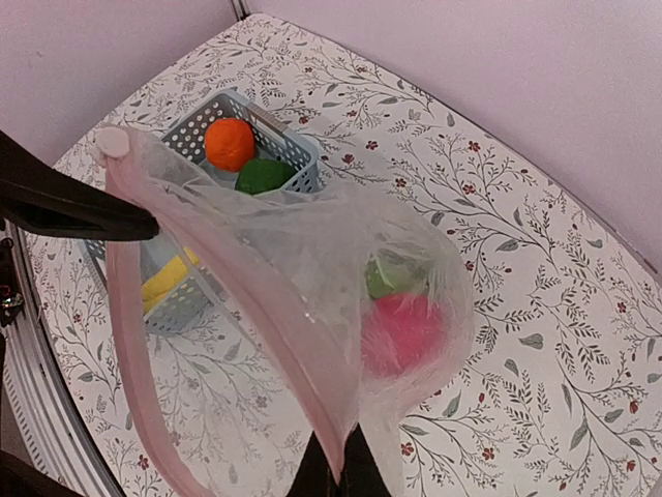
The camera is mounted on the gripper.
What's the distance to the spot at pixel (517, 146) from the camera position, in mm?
~456mm

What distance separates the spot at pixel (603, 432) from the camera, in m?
~0.283m

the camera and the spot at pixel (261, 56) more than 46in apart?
No

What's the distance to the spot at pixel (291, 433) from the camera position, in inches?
~13.4in

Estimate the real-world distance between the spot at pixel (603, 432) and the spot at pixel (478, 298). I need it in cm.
~23.3cm

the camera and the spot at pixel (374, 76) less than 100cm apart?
Yes

